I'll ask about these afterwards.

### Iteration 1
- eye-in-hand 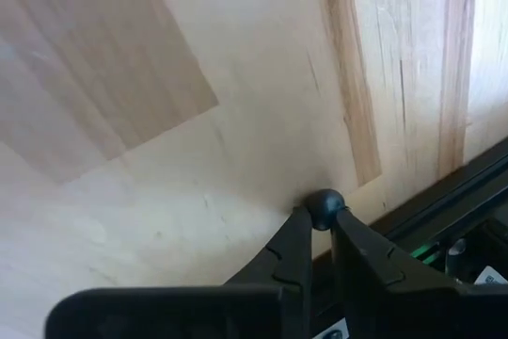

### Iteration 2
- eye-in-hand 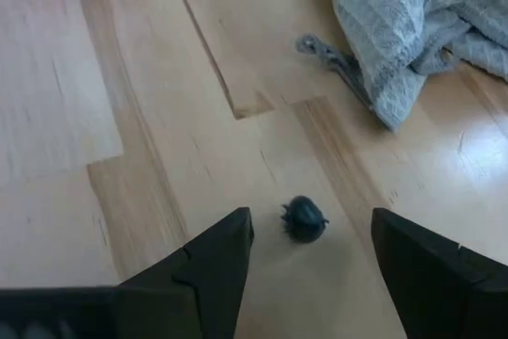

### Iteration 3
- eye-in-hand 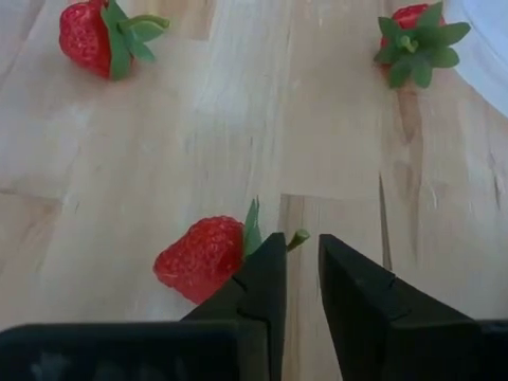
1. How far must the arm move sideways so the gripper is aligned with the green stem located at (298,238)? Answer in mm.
left by 3
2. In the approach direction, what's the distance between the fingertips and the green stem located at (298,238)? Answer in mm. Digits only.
26
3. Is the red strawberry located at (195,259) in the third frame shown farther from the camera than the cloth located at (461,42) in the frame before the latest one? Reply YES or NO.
NO
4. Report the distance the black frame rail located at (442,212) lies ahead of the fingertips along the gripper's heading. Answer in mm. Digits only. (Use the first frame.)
25
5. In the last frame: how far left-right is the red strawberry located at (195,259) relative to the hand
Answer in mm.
left by 39
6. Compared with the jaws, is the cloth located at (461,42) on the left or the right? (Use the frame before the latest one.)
right
